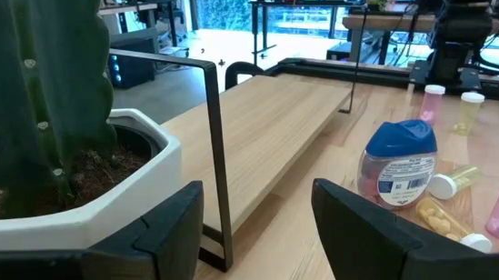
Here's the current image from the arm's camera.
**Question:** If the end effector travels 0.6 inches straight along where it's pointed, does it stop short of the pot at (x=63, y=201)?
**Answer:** yes

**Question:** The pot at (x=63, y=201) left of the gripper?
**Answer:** yes

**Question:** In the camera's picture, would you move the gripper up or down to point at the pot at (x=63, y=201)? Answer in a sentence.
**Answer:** For the jaws to point directly at the pot at (x=63, y=201), the camera frame direction is down.

